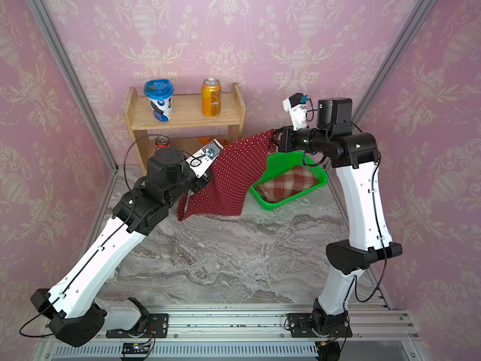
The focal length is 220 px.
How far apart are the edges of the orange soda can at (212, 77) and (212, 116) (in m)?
0.121
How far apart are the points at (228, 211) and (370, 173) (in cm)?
53.2
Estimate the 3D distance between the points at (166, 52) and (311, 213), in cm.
91.4
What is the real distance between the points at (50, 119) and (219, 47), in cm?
65.2
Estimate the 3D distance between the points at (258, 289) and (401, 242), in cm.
53.6
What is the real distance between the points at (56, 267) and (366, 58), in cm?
137.5
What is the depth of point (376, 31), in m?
0.755
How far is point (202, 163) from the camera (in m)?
0.495
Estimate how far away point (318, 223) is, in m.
1.005
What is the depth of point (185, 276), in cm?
86.3
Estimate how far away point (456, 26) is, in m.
0.625
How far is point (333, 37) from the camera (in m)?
0.779
